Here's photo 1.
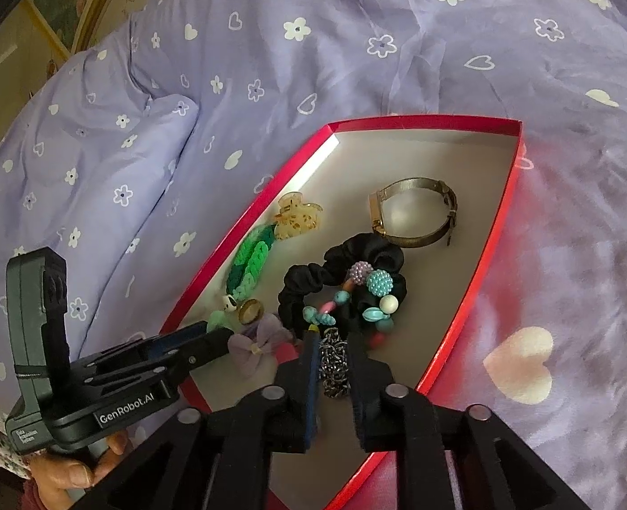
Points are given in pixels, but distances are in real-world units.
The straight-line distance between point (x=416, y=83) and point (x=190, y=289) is 33.2 centimeters.
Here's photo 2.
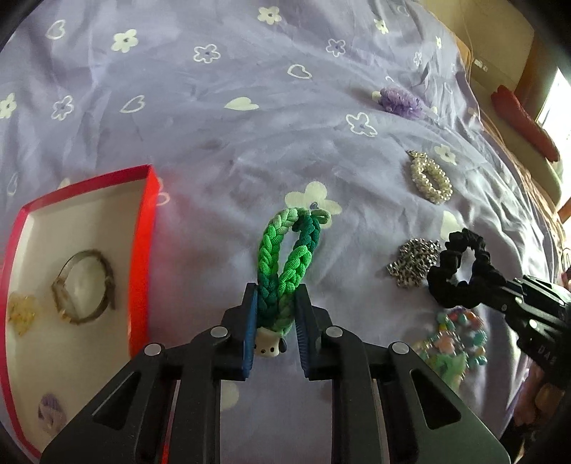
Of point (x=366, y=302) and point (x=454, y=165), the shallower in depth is point (x=366, y=302).
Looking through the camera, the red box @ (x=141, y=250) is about 12.8 centimeters away.
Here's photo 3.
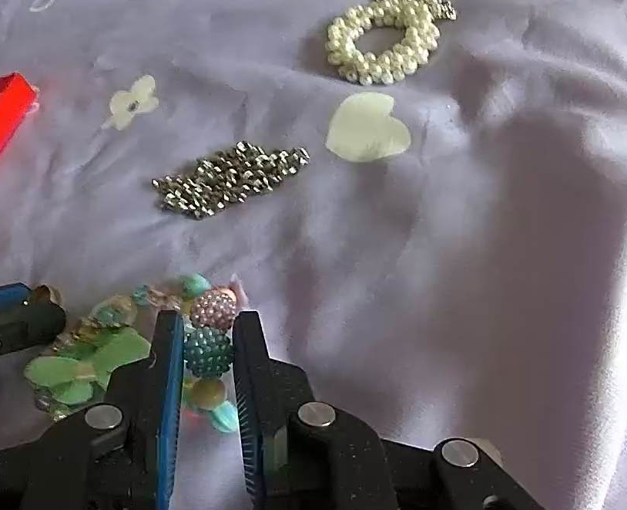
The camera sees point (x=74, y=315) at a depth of 18.5 centimeters.
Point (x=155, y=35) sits 28.5 centimeters from the camera.
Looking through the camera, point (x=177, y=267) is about 18.7 centimeters away.
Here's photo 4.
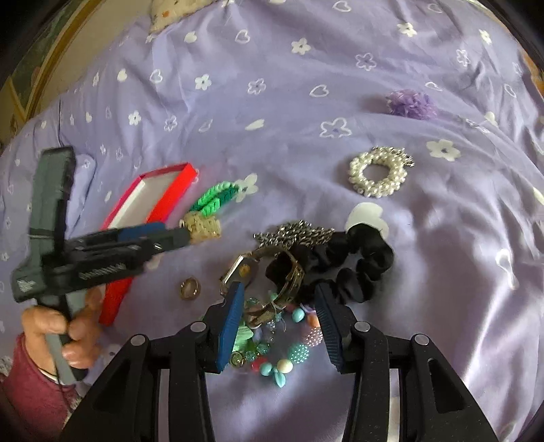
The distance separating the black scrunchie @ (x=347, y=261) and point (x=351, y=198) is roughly 6.3 centimeters.
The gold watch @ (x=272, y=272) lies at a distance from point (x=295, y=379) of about 7.9 centimeters.
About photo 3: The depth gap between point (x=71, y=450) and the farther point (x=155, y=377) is 2.6 centimeters.
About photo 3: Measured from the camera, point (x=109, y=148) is 24.1 centimeters away.
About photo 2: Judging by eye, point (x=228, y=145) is 18.9 centimeters from the camera.
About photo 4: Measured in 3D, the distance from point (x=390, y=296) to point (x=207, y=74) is 55.3 centimeters.
